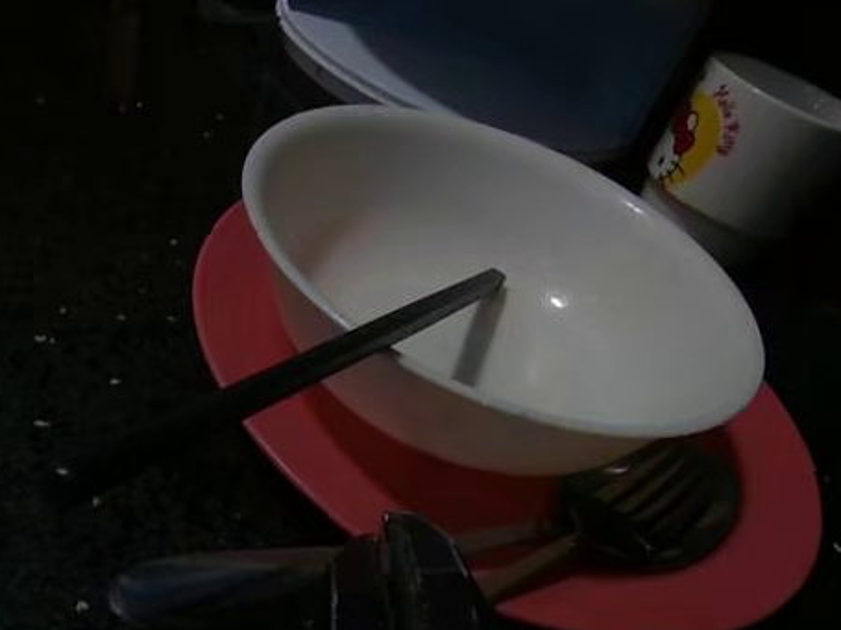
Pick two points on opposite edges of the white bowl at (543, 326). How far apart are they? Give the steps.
Real size ≈ 13.3 cm
Opposite edges: (245, 189), (733, 414)
Size in pixels = √((733 − 245)² + (414 − 189)²) = 537 px
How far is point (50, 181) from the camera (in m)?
0.260
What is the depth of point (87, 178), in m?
0.270
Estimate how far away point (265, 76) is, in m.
0.396
